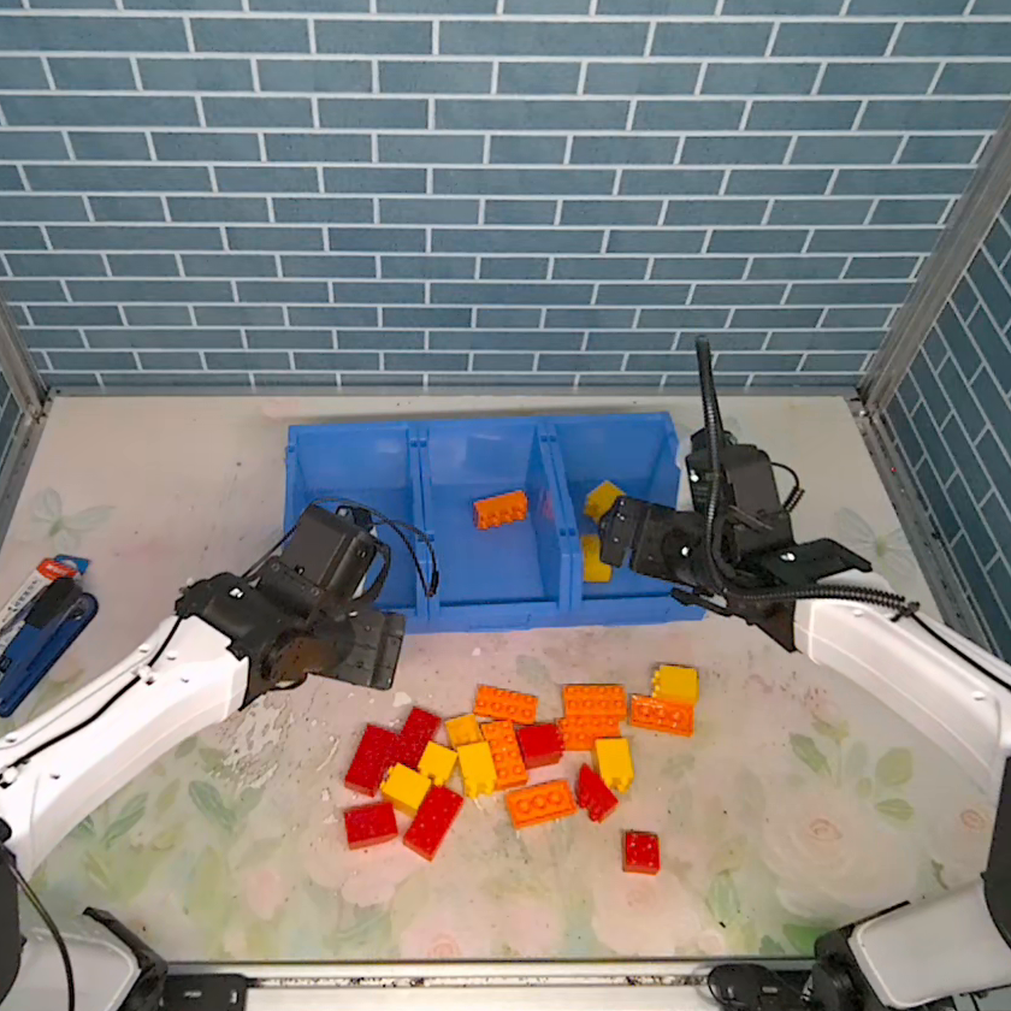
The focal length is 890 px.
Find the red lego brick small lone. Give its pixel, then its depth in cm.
(639, 852), 83.6 cm
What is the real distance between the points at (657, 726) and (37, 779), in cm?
67.1
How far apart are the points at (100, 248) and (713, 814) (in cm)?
94.8
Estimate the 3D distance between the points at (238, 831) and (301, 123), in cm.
74.2
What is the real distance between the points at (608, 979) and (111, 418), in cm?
91.6
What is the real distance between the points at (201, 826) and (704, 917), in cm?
48.5
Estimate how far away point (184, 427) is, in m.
1.221
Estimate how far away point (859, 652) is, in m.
0.579
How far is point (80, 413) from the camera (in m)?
1.238
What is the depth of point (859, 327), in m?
1.204
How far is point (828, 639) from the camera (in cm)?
60.9
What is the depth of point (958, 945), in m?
0.549
